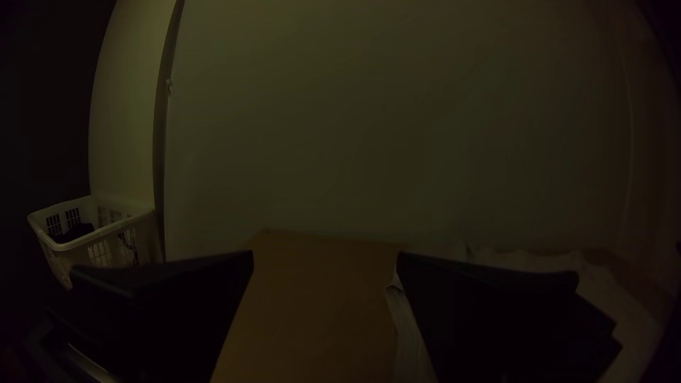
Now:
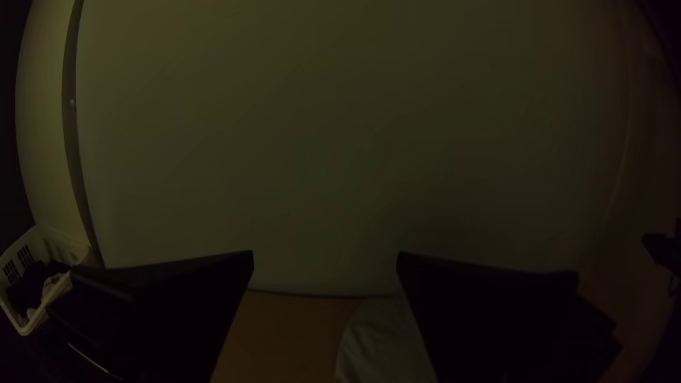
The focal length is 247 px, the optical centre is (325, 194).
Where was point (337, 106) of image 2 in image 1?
[387, 72]
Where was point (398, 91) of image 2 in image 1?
[425, 64]
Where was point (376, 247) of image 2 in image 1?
[421, 184]
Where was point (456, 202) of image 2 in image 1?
[480, 148]
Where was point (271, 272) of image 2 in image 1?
[333, 207]
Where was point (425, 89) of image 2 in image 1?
[443, 63]
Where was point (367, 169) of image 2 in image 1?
[410, 115]
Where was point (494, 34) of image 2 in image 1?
[487, 27]
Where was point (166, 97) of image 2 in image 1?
[267, 63]
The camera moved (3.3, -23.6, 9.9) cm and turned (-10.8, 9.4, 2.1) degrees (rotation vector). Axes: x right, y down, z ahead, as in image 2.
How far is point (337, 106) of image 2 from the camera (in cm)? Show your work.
Match in image 1: (387, 72)
Lens distortion: too large to triangulate
Depth by eye ≈ 34.7 cm
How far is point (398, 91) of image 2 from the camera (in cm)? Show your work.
Match in image 1: (425, 64)
Lens distortion: too large to triangulate
Depth by eye ≈ 34.0 cm
